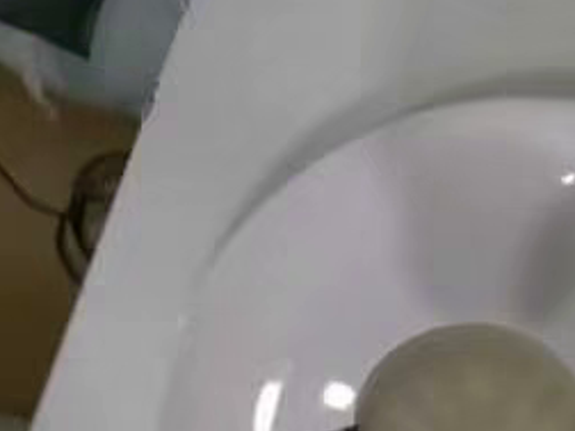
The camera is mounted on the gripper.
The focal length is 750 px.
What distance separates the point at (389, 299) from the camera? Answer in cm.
32.0 cm
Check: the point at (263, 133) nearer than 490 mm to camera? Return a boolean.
true
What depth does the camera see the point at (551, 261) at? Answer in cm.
30.2 cm
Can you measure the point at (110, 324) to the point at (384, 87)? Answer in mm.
166 mm
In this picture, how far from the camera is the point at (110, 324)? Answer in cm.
36.4 cm
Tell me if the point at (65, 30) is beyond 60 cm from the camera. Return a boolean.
true
